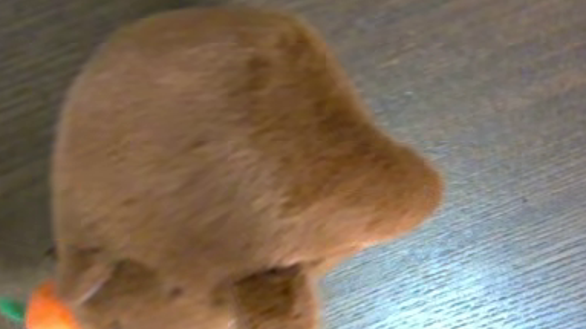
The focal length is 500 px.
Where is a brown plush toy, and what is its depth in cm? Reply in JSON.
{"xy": [233, 179], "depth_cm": 11.7}
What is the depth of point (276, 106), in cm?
11.9
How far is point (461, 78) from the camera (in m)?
0.197
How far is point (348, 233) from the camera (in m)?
0.118
